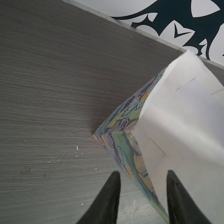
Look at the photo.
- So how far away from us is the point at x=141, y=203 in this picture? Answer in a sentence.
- The point at x=141, y=203 lies at roughly 0.341 meters from the camera.
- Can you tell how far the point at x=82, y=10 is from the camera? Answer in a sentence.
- From where the picture was taken, the point at x=82, y=10 is about 0.385 meters away.
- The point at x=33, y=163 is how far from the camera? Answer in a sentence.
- The point at x=33, y=163 lies at roughly 0.301 meters from the camera.
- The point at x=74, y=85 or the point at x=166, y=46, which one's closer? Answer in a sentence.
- The nearer to the camera, of the point at x=166, y=46 and the point at x=74, y=85, is the point at x=74, y=85.
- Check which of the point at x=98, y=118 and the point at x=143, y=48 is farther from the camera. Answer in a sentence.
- Measured from the camera, the farther of the point at x=98, y=118 and the point at x=143, y=48 is the point at x=143, y=48.
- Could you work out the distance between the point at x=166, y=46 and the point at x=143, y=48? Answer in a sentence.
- As the crow flies, the point at x=166, y=46 to the point at x=143, y=48 is 0.109 meters.
